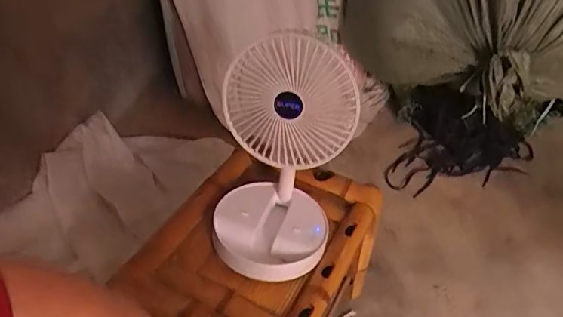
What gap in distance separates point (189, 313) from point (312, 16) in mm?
942

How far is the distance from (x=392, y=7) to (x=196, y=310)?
0.892 meters

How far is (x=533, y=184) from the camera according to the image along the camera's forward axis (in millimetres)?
1201

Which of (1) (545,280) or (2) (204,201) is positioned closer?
(2) (204,201)

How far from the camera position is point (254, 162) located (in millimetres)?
798

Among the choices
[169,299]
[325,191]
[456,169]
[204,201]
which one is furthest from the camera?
[456,169]

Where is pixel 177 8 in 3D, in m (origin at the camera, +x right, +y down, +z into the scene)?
(-0.290, -0.418, 1.328)

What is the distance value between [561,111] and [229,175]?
40.57 inches

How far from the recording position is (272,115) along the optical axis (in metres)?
0.570

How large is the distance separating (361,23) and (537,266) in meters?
0.732

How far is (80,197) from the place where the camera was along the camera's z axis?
106.8 cm

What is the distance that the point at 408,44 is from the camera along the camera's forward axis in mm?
1088

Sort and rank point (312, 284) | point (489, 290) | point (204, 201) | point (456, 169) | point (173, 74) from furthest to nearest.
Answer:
point (173, 74) → point (456, 169) → point (489, 290) → point (204, 201) → point (312, 284)

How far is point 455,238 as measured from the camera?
3.461ft

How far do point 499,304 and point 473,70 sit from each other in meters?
0.500

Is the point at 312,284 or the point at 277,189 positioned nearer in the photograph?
the point at 312,284

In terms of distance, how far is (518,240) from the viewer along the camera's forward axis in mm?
1079

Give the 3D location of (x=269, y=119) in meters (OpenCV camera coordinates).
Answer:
(-0.015, -0.047, 0.573)

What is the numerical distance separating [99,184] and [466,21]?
0.902 meters

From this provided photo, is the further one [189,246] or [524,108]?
[524,108]

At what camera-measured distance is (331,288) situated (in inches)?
24.82

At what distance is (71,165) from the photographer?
41.23 inches

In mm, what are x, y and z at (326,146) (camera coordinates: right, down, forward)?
(53, -15, 559)
